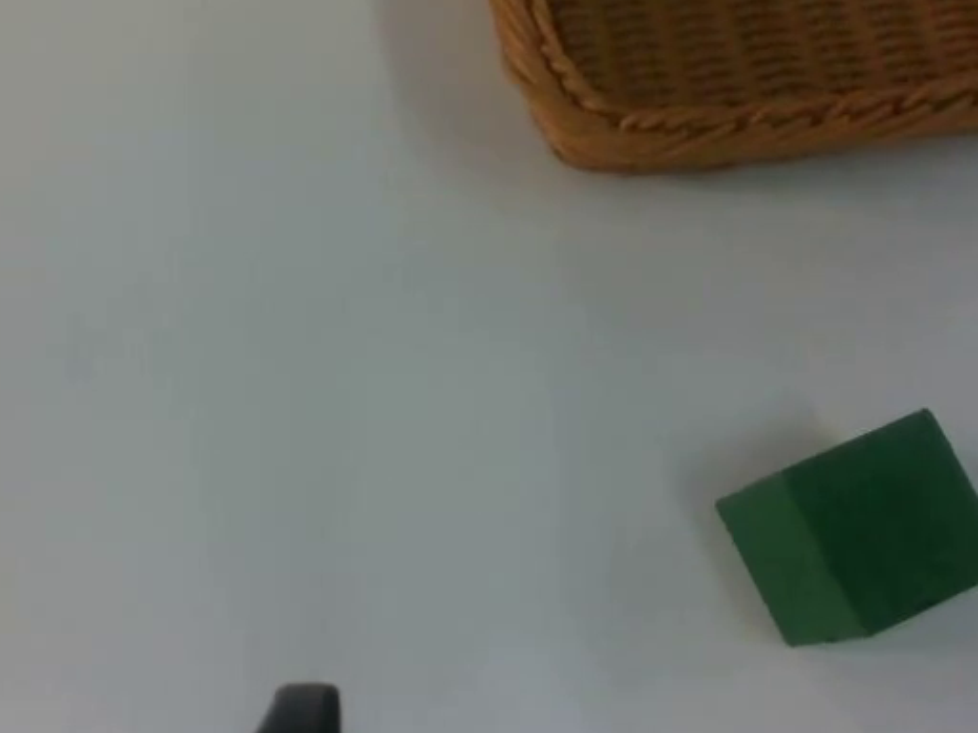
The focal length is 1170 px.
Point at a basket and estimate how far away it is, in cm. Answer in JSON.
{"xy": [728, 60], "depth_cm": 39.2}
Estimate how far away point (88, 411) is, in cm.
35.1
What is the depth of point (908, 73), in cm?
39.9
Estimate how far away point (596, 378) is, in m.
0.370
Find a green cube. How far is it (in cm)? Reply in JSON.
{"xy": [854, 531], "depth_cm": 31.5}
